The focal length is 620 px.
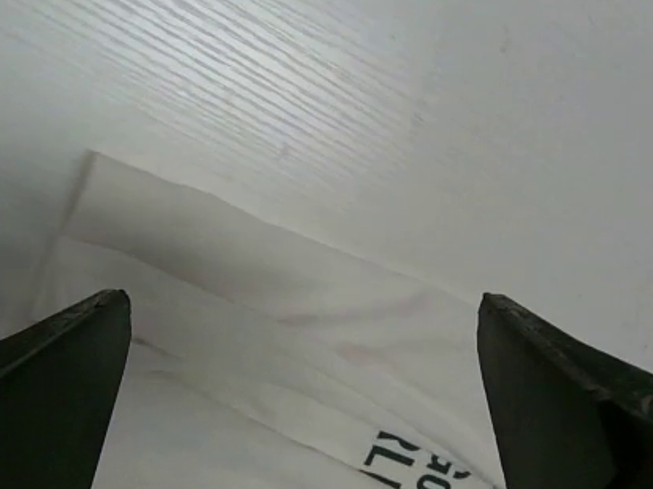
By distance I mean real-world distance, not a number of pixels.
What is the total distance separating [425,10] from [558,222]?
0.435ft

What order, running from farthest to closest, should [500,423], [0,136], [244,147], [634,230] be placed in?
[634,230]
[244,147]
[0,136]
[500,423]

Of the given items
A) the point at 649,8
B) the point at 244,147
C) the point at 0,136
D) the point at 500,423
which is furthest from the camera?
the point at 649,8

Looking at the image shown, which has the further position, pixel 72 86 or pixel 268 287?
pixel 268 287

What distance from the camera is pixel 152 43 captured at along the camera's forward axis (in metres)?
0.243

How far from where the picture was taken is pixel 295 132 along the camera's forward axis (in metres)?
0.270

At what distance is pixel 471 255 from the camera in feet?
1.034

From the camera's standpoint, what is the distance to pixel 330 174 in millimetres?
280

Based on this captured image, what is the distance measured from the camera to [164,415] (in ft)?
0.911

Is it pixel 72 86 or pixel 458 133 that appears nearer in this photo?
pixel 72 86

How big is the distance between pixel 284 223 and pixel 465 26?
4.89 inches

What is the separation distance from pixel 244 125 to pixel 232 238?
49mm

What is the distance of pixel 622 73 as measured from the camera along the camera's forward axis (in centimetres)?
32.3

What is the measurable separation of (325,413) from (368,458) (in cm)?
3.8

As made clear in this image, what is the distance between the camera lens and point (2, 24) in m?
0.224

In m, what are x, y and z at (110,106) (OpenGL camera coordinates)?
(-0.085, 0.054, -0.243)

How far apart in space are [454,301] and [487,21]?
137mm

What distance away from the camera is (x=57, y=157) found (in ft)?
0.788

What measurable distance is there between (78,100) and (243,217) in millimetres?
81

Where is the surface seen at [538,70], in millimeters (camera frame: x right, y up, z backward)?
(104, 86, -305)

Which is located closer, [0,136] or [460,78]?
[0,136]

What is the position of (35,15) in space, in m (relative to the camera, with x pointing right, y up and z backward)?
(-0.108, 0.085, -0.227)

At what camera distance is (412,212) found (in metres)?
0.299
